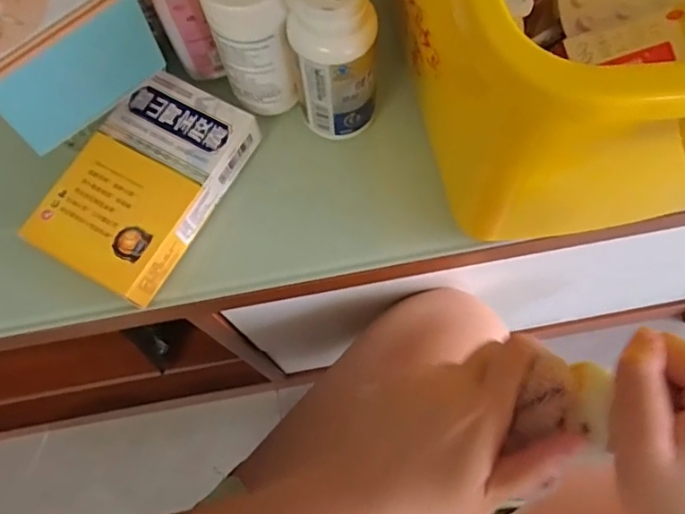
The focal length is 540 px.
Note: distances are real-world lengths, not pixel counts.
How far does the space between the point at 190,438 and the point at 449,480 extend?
653 millimetres

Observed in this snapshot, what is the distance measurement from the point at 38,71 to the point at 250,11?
0.355 feet

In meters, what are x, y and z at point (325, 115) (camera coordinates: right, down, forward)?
(-0.010, -0.088, 0.340)

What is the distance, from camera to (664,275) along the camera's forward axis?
61.6 cm

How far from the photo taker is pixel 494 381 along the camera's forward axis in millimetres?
254

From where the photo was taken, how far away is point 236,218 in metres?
0.381

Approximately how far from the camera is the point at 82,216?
0.322 metres

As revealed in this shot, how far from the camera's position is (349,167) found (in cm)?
41.1

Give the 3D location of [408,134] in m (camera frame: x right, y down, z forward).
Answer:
(0.050, -0.091, 0.407)

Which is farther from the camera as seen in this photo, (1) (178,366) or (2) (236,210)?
(1) (178,366)

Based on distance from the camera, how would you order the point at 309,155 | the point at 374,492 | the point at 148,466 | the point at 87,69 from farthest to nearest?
the point at 148,466, the point at 309,155, the point at 87,69, the point at 374,492

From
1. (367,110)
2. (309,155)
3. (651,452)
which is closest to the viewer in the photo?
(651,452)

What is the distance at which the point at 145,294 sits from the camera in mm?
326

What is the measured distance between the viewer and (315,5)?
26.8 cm

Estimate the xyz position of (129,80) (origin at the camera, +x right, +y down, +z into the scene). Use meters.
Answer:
(-0.113, -0.094, 0.295)

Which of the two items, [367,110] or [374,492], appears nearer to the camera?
[374,492]

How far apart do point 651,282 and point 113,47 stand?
0.602 m

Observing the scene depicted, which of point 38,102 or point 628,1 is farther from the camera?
point 628,1

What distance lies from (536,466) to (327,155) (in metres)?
0.255

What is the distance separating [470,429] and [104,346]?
438 mm

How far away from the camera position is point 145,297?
328 mm

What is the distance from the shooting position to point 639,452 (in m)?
0.212

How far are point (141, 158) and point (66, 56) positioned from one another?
0.264 ft
